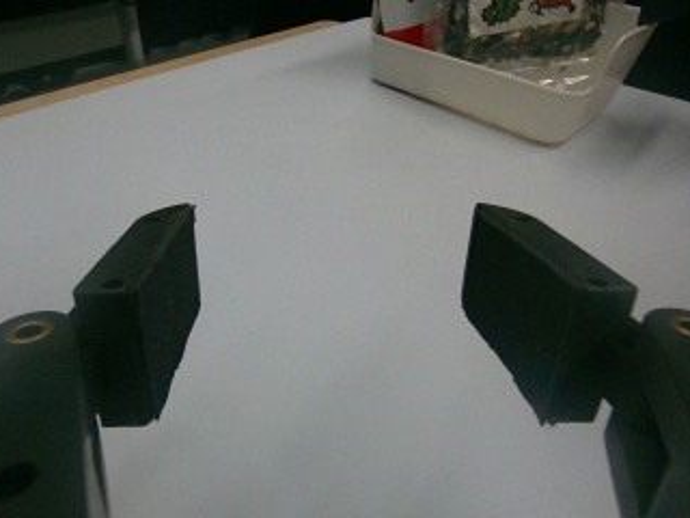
| lens-to-surface at column 233, row 59 distance | 21 inches |
| distance from camera to the surface at column 169, row 305 | 3 inches |
| the surface at column 139, row 208 rearward offset from the surface at column 210, row 363 | 3 inches |
| farther of the surface at column 231, row 391 and the surface at column 324, row 296 | The surface at column 324, row 296 |
| Euclidean the surface at column 139, row 208–the surface at column 231, row 391 | 6 inches |
| depth at the surface at column 108, row 33 | 65 inches |
